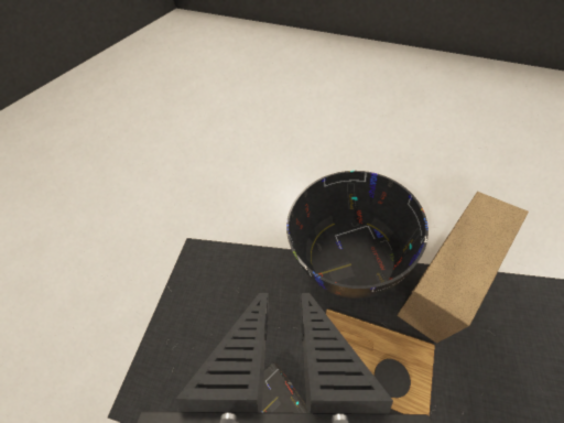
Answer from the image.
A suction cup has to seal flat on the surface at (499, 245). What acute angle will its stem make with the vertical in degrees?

0

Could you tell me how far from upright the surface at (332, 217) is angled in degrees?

16

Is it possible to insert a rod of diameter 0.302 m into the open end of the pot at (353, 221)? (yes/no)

no

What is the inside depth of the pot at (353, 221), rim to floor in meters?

0.100

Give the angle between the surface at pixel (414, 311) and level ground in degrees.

90

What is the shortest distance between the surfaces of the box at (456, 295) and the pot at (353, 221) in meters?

0.011

